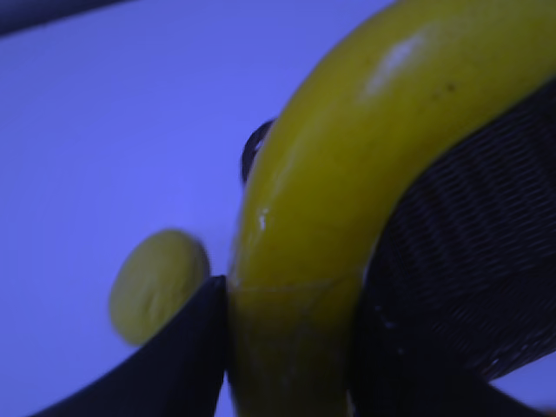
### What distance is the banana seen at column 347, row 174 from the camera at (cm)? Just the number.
7.8

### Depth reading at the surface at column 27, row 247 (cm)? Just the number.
38.3

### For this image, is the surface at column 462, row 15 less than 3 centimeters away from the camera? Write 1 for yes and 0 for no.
0

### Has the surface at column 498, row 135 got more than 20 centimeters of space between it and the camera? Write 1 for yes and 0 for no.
1

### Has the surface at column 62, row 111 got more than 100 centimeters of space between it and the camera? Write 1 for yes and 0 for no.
0

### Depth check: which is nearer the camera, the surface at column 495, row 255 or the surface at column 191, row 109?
surface at column 495, row 255

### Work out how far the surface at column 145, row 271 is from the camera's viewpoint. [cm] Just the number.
32.3

